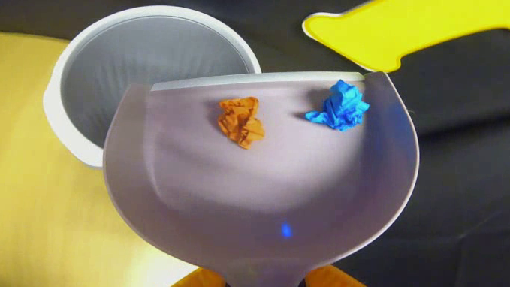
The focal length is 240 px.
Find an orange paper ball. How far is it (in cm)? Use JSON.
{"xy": [240, 120], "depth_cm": 16.6}
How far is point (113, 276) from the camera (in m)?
0.318
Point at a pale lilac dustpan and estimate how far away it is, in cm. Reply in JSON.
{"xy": [263, 189], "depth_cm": 16.2}
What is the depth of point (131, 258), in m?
0.338
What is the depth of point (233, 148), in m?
0.170
